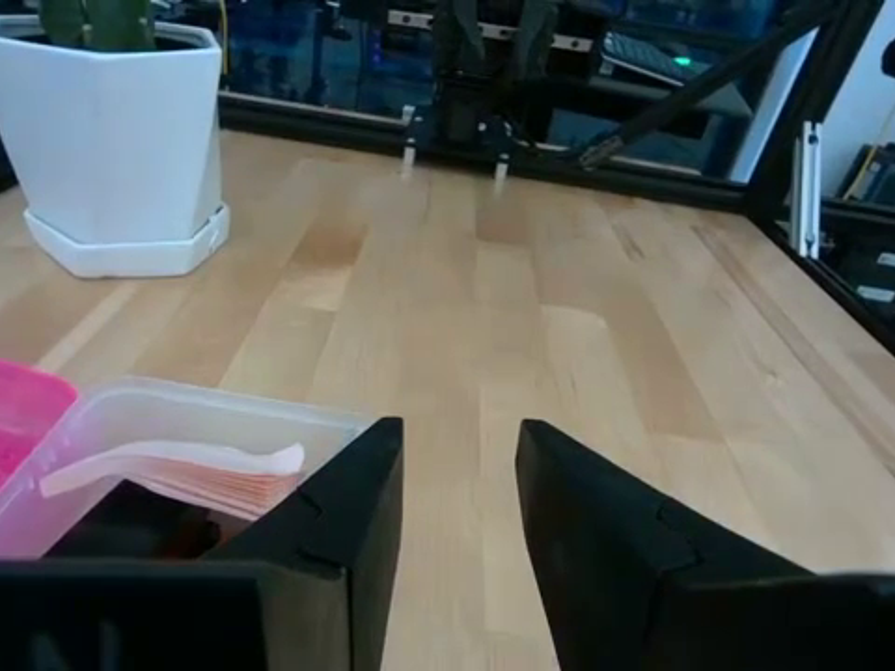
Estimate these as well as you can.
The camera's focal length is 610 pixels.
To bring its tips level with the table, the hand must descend 13.0 cm.
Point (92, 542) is 4.9 cm above the table.
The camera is 20.4 cm above the table.
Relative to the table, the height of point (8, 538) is 4.1 cm.
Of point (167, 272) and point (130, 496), point (130, 496) is higher.
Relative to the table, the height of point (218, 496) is 5.2 cm.
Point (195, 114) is 10.5 cm above the table.
